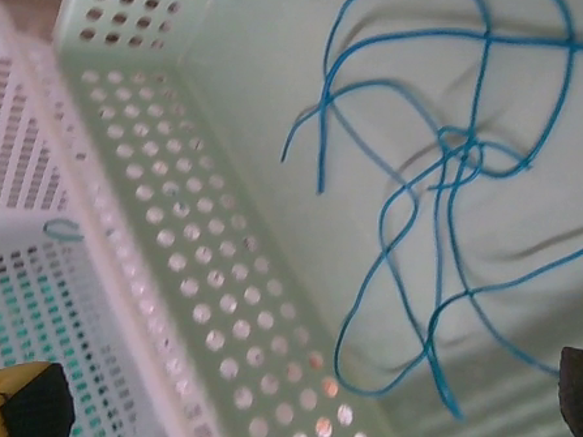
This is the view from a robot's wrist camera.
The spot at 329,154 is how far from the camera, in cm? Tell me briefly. Seen from the camera, the spot at 329,154 lies at a depth of 26.4 cm.
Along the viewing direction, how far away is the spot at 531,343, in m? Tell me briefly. The camera is separated from the spot at 531,343 by 0.204 m.
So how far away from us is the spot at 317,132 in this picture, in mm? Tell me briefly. From the lens, the spot at 317,132 is about 267 mm away.
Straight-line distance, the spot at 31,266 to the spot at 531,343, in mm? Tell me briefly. The spot at 31,266 and the spot at 531,343 are 420 mm apart.
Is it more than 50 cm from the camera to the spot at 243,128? No.
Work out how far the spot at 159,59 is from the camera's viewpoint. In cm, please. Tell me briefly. The distance from the camera to the spot at 159,59 is 33.5 cm.
